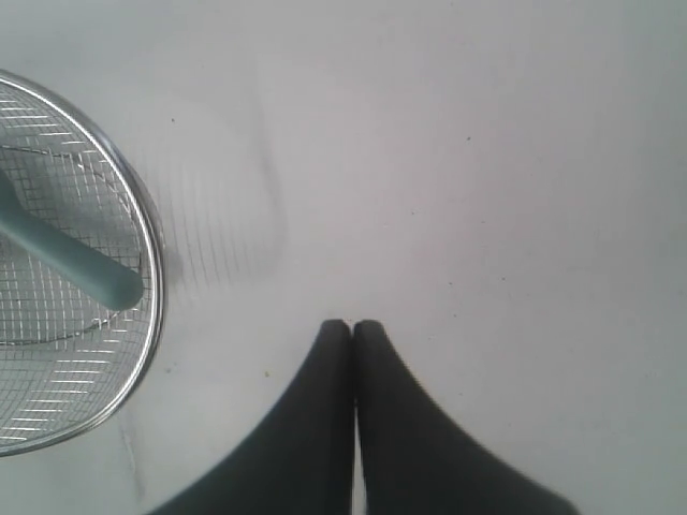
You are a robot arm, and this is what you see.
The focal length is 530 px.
depth from camera for the surface at (x=115, y=181)
A rough figure will do. Say it as you would aloud. -> Twelve inches
depth from camera for the surface at (x=602, y=358)
A rough figure will do. Say it as you would aloud. -> Eleven inches
depth from camera for the surface at (x=598, y=38)
A rough figure will do. Say it as you would aloud. -> Ten inches
depth from camera for the surface at (x=439, y=77)
A rough figure will do. Say it as you would aloud. -> Ten inches
